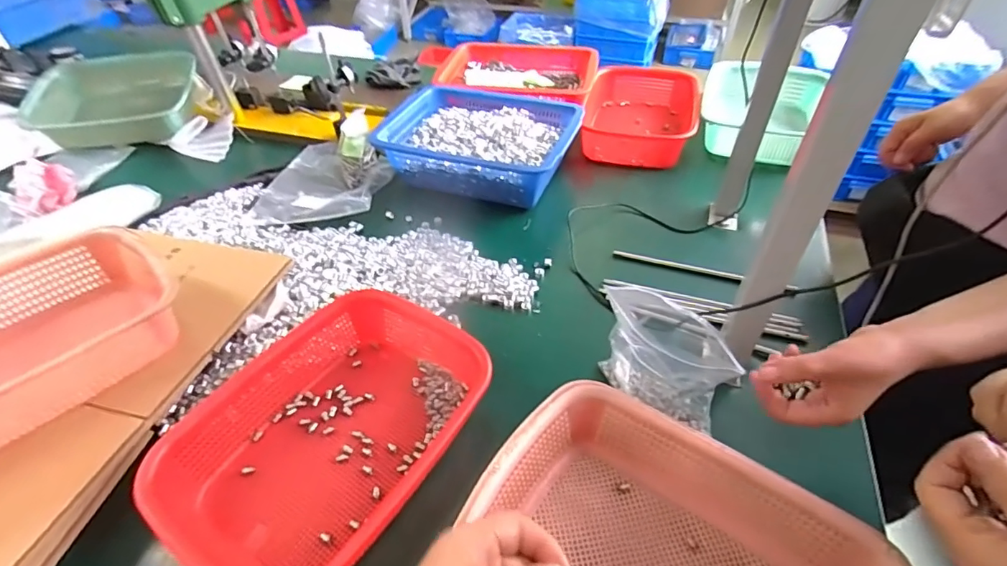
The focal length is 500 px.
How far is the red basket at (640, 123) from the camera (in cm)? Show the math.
Opposite edges: (582, 117), (699, 117)
True span ≈ 23.6 cm
Apparent span = 699 - 582 = 117 px
Depth = focal length · true span / apparent span = 500 · 23.6 / 117 = 100.9 cm
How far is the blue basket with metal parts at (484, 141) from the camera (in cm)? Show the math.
Opposite edges: (375, 129), (562, 160)
True span ≈ 34.0 cm
Apparent span = √((562 - 375)² + (160 - 129)²) = 190 px
Depth = focal length · true span / apparent span = 500 · 34.0 / 190 = 89.5 cm
